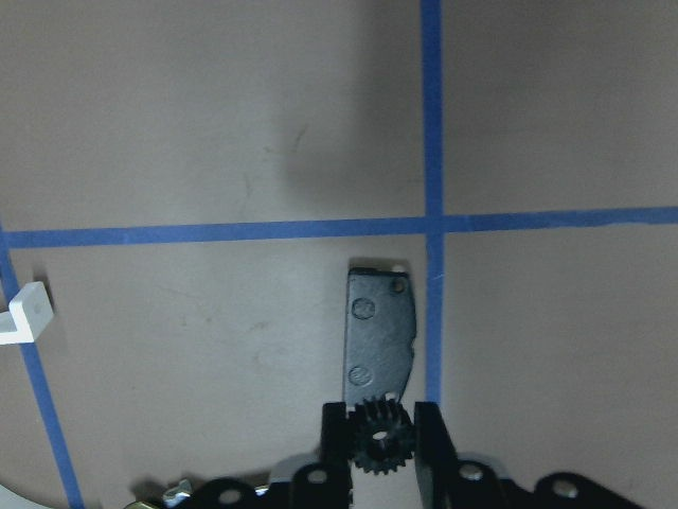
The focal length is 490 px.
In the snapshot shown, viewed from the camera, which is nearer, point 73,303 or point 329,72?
point 329,72

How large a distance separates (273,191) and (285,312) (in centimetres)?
7.2

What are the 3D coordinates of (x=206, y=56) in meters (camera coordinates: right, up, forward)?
(-0.066, 0.098, 0.240)

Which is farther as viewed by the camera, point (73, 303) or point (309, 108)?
point (73, 303)

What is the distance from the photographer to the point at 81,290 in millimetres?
280

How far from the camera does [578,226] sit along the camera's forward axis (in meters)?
0.275

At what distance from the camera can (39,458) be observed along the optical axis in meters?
0.320

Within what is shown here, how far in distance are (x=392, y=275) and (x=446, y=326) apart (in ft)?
0.166

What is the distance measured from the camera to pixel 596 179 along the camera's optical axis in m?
0.266

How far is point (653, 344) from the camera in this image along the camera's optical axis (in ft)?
0.990

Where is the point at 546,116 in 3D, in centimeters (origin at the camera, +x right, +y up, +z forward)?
(10.5, 7.2, 25.4)

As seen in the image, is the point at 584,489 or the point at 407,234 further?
the point at 407,234

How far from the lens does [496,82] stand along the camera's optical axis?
0.812 ft

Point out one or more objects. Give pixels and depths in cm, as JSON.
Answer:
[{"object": "small black bearing gear", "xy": [381, 437], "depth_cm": 15.8}]

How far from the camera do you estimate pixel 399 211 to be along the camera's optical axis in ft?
0.883

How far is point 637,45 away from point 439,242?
138 millimetres

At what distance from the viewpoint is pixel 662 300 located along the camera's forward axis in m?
0.292

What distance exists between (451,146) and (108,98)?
0.176 m
